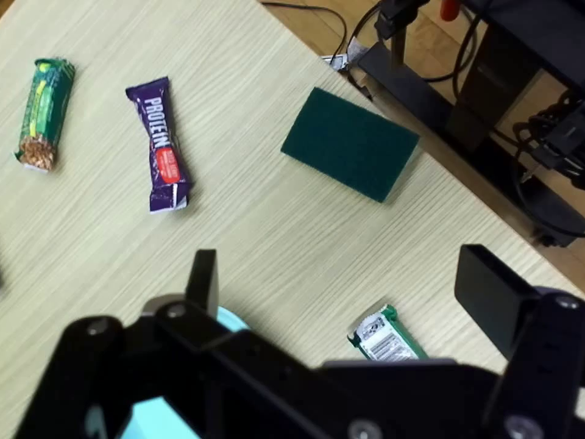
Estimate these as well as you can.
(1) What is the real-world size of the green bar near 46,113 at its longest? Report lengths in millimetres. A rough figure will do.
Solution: Approximately 130 mm
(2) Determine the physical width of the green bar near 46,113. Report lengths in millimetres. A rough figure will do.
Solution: Approximately 43 mm
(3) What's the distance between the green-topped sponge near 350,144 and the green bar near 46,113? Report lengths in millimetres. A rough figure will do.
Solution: Approximately 345 mm
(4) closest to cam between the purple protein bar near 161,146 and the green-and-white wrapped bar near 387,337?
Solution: The green-and-white wrapped bar
